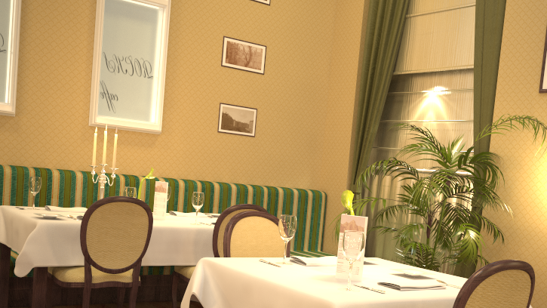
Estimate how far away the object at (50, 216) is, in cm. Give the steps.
Endpoints: (34, 215), (66, 217)
Real size ~ 20.5 cm
Apparent size = sqrt((66 - 34)**2 + (217 - 215)**2) = 32 px
Focal length ~ 670 px
Depth = focal length * real size / apparent size = 670 * 20.5 / 32 = 429.2 cm
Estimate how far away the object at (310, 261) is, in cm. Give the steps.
Endpoints: (290, 261), (335, 262)
Real size ~ 22.4 cm
Apparent size = sqrt((335 - 290)**2 + (262 - 261)**2) = 45 px
Depth = focal length * real size / apparent size = 670 * 22.4 / 45 = 333.5 cm
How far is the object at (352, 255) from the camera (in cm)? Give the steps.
Endpoints: (352, 230), (350, 290)
Real size ~ 23.4 cm
Apparent size = sqrt((352 - 350)**2 + (290 - 230)**2) = 60 px
Depth = focal length * real size / apparent size = 670 * 23.4 / 60 = 261.3 cm
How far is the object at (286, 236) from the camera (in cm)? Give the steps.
Endpoints: (288, 214), (284, 263)
Real size ~ 23.1 cm
Apparent size = sqrt((288 - 284)**2 + (263 - 214)**2) = 49 px
Depth = focal length * real size / apparent size = 670 * 23.1 / 49 = 315.9 cm
